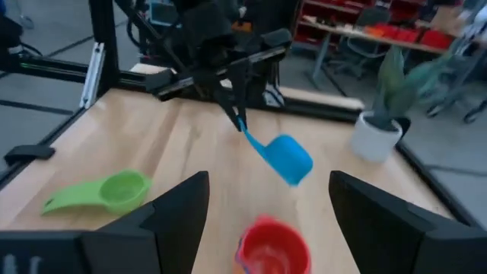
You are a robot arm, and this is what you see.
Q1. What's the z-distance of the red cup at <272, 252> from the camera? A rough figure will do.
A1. I'd say 30 centimeters.

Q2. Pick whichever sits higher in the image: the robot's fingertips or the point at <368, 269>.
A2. The robot's fingertips are higher in the image.

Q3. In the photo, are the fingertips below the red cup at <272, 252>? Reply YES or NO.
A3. NO.

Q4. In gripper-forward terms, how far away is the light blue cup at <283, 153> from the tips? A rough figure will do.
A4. About 20 centimeters along the axis.

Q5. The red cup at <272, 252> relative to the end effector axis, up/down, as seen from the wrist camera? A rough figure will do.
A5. Move 18 centimeters down.

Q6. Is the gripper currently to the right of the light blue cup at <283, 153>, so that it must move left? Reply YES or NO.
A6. NO.

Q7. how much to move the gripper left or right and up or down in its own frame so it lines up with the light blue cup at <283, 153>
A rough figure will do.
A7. It's 4 centimeters right and 8 centimeters down in the gripper's frame.

